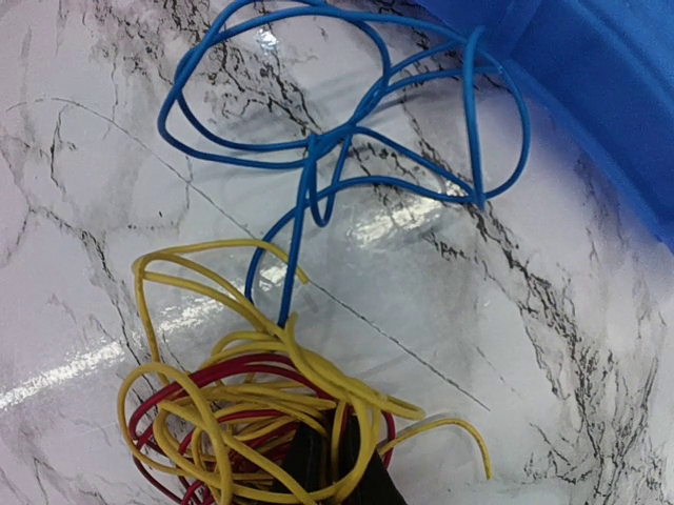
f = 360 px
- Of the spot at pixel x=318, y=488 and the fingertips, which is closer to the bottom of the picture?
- the spot at pixel x=318, y=488
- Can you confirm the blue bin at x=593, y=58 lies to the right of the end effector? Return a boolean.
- true
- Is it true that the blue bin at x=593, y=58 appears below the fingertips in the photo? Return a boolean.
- false
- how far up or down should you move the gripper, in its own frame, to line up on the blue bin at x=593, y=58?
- up: 100 mm
